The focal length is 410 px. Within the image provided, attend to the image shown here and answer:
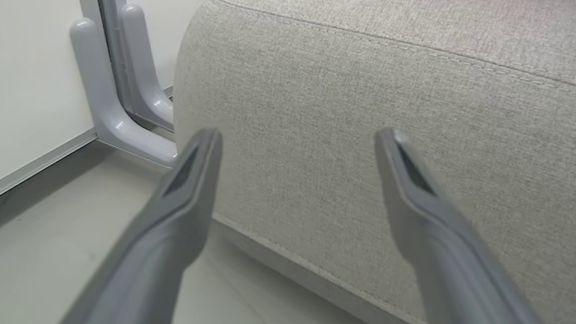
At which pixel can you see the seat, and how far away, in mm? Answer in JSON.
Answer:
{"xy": [526, 98], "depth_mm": 218}

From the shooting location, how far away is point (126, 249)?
72 millimetres

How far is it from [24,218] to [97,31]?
27.4 centimetres

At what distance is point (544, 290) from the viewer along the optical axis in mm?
249

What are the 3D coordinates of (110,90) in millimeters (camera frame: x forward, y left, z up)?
(606, 261, 107)

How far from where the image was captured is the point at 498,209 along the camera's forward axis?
0.794 feet

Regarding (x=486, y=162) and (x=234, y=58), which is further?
(x=234, y=58)

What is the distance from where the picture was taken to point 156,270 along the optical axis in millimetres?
70

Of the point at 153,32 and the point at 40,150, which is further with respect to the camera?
the point at 153,32

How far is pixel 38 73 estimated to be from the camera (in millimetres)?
508

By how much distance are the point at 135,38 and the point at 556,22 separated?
0.552 metres

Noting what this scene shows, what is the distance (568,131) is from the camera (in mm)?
209

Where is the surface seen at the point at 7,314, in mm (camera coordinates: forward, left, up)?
(473, 305, -166)

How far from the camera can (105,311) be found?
62mm

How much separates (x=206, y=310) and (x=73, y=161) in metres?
0.355

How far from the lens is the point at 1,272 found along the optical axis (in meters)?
0.513

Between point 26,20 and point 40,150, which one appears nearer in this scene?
point 26,20

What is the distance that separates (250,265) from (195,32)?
30.1cm
